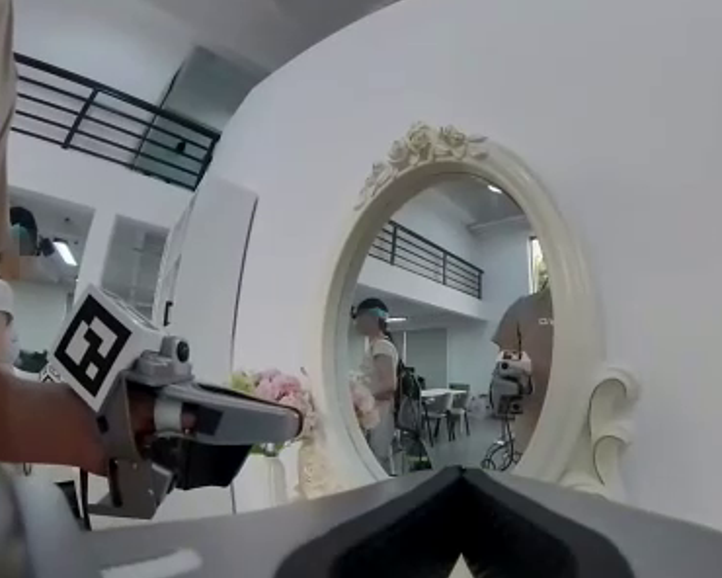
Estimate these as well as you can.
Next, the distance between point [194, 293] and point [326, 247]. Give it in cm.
~73.0cm
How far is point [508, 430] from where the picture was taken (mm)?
~309mm
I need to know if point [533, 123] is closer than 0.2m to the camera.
no
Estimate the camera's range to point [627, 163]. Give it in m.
~0.252m
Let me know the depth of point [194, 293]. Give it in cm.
~117.0cm
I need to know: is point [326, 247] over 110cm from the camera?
no
